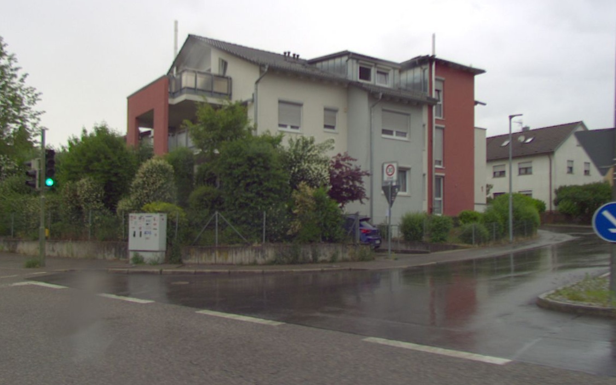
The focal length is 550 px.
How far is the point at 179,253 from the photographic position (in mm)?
15811

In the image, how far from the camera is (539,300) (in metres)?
9.10

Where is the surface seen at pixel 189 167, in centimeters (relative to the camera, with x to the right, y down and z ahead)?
(-419, -86, 1902)

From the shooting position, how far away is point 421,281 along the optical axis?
24.8m

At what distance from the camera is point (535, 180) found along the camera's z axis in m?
56.1

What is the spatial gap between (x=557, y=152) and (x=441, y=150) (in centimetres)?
2714

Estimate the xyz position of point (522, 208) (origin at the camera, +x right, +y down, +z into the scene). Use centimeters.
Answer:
(1086, 83, 2918)

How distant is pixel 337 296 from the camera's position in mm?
17440

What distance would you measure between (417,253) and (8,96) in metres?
20.6

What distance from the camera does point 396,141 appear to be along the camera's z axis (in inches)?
1112

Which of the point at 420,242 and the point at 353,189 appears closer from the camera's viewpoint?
the point at 353,189

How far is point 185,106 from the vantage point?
27.1m

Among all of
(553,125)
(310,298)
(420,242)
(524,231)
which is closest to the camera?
(310,298)

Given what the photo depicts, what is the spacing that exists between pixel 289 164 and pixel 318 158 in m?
1.04

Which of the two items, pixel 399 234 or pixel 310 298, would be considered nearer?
pixel 310 298

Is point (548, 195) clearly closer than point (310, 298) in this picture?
No

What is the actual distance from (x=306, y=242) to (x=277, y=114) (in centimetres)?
1011

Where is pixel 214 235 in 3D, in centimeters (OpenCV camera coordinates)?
(-285, 128, 1649)

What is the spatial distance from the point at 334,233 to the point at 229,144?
4.35 meters

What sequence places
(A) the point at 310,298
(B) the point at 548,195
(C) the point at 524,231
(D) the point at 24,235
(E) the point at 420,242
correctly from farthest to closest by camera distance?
(B) the point at 548,195 → (C) the point at 524,231 → (E) the point at 420,242 → (D) the point at 24,235 → (A) the point at 310,298

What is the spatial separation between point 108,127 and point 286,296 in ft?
28.3

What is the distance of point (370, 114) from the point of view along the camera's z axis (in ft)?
89.3

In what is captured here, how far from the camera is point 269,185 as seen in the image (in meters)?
16.7
